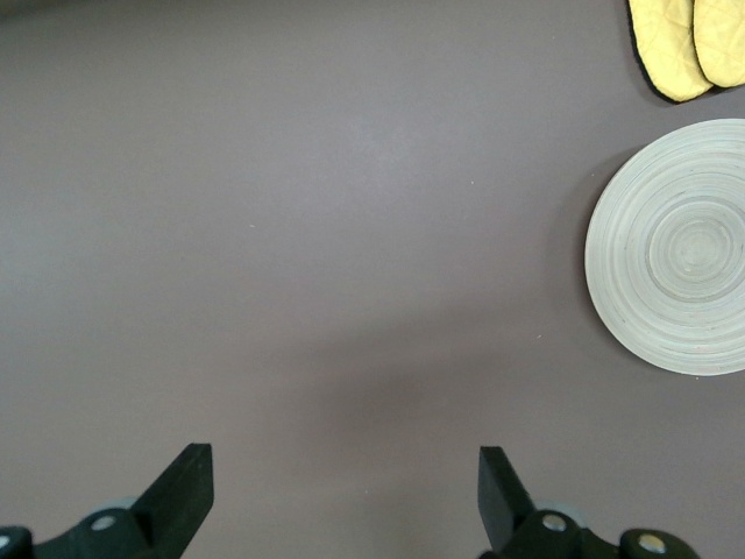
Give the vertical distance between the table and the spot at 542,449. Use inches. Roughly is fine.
0 in.
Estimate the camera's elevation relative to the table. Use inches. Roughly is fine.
22 in.
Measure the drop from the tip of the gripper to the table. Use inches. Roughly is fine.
16 in.
